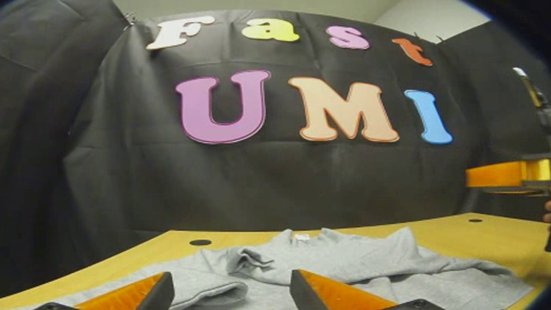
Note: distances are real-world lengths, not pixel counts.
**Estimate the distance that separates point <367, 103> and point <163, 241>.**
81cm.

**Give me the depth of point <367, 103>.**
78cm.

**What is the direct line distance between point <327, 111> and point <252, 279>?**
63cm.

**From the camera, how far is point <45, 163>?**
43cm.

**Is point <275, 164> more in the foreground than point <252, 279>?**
Nope.

